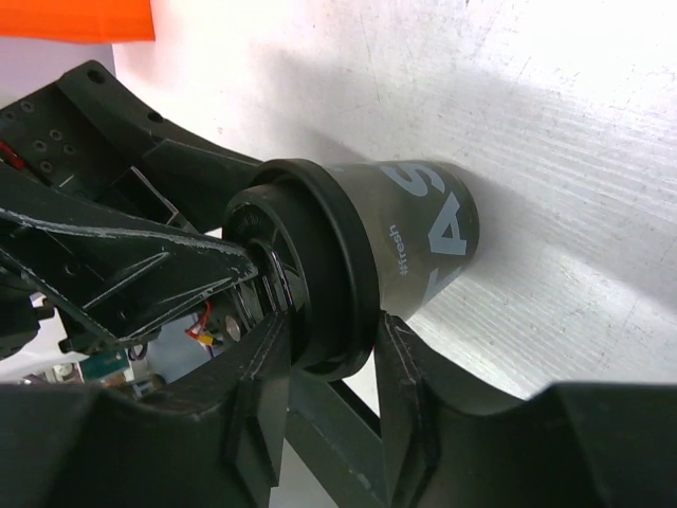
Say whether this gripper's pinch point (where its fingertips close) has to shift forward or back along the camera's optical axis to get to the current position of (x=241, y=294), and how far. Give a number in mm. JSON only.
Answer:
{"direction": "forward", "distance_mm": 32}

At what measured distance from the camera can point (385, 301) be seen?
15.4 centimetres

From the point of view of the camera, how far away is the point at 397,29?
0.210 meters

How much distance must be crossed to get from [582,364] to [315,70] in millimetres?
220

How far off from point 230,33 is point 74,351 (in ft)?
1.059

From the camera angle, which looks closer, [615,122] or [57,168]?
[615,122]

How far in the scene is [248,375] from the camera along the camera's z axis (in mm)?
89

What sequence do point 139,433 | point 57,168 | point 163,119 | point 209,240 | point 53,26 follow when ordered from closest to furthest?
point 139,433
point 209,240
point 57,168
point 163,119
point 53,26

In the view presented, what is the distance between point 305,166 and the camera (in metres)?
0.145

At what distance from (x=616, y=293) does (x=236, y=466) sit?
0.525 feet

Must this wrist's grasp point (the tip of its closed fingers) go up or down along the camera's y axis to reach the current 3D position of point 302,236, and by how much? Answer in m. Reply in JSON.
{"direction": "up", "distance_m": 0.024}

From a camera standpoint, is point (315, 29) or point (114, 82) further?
point (315, 29)

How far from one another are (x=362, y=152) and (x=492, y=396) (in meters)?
0.198

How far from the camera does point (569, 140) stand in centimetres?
16.4

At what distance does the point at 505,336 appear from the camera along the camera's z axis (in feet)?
0.693

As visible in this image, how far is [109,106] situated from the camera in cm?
19.5

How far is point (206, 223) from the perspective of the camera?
226 mm

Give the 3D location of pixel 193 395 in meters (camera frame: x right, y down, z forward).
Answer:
(-0.025, 0.025, 0.073)

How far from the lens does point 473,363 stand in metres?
0.232

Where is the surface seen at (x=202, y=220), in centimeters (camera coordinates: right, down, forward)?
(-7.2, -1.7, 22.5)

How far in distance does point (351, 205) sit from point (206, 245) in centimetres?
5.9

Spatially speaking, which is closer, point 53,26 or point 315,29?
point 315,29

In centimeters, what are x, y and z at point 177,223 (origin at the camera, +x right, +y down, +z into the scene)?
(-8.9, -1.6, 23.2)

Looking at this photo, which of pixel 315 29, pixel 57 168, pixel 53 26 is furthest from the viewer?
pixel 53 26

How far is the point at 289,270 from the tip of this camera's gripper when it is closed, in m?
0.020

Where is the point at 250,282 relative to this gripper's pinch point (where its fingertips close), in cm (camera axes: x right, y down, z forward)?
(-3.2, -0.7, 2.0)

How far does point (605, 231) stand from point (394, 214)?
0.085 metres
